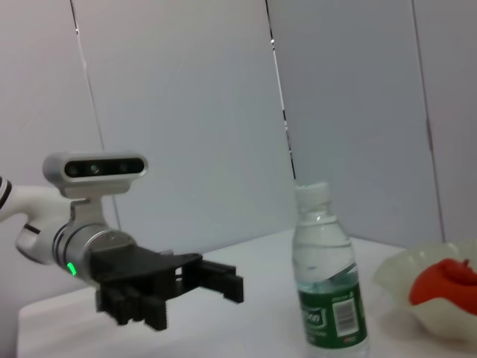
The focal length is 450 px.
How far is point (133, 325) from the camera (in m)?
0.627
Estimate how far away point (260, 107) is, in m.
1.001
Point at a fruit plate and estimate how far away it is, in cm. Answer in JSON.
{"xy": [402, 272], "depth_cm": 52.7}
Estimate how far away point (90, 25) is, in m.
0.858
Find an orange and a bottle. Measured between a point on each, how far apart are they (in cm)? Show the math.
Orange: at (446, 282), depth ≈ 44.6 cm
Bottle: at (327, 280), depth ≈ 40.8 cm
Gap across the image ≈ 12.4 cm
Depth gap = 44.6 - 40.8 = 3.8 cm
Straight-line distance = √(gap across the image² + depth gap²) = √(12.4² + 3.8²) = 13.0 cm
